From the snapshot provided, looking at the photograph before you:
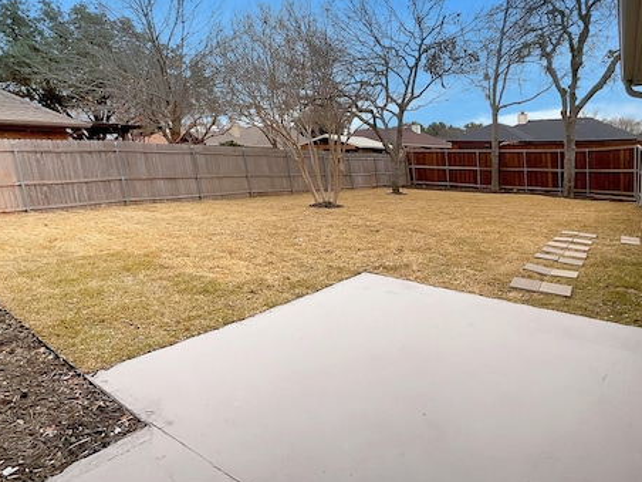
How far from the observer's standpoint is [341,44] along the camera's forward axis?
11.2 m

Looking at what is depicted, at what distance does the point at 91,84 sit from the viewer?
1509cm

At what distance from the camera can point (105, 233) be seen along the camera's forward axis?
6.31 m

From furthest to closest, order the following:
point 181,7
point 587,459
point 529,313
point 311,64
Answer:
point 181,7 > point 311,64 > point 529,313 > point 587,459

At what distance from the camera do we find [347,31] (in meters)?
11.8

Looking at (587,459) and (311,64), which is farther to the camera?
(311,64)

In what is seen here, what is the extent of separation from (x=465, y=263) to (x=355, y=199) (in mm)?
7417

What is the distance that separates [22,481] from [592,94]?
14937 mm

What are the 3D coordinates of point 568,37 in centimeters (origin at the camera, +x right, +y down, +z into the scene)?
(732, -605, 1199)

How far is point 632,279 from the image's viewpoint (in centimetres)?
415

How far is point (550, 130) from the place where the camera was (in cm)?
1995

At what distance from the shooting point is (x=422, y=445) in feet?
5.85

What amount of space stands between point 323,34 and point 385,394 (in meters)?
9.63

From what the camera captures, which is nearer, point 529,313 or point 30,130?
point 529,313

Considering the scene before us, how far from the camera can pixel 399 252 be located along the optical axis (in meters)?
5.35

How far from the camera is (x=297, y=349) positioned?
2.68 meters

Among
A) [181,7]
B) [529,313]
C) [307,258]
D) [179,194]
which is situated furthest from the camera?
[181,7]

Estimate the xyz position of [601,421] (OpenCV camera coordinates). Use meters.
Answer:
(1.25, 0.80, 1.94)

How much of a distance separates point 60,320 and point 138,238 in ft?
10.5

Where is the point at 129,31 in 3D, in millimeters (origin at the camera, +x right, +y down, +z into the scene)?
(-6765, -7399, 13551)

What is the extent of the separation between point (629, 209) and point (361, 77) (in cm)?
757

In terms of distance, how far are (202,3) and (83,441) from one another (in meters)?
15.3

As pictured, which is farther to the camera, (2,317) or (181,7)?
(181,7)
